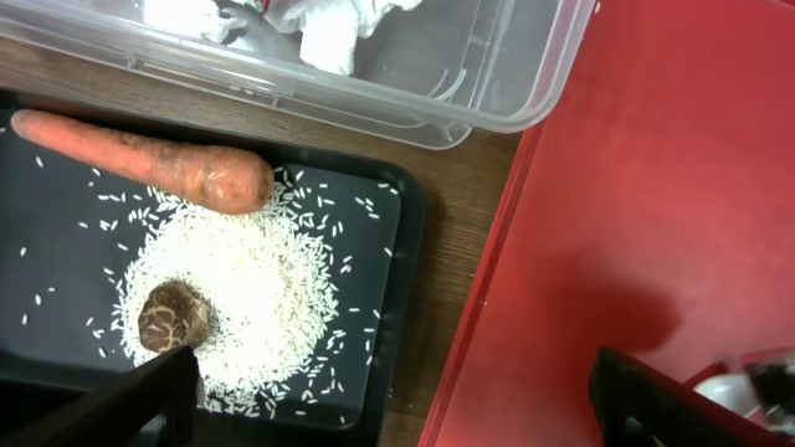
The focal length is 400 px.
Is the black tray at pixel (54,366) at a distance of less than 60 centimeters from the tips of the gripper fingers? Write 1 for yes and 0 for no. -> 1
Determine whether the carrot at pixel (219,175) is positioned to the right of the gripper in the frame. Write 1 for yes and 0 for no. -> 0
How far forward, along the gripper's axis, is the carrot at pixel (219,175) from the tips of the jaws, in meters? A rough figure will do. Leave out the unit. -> 0.12
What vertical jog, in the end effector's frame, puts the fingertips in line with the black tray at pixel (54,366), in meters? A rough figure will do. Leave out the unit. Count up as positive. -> -0.12
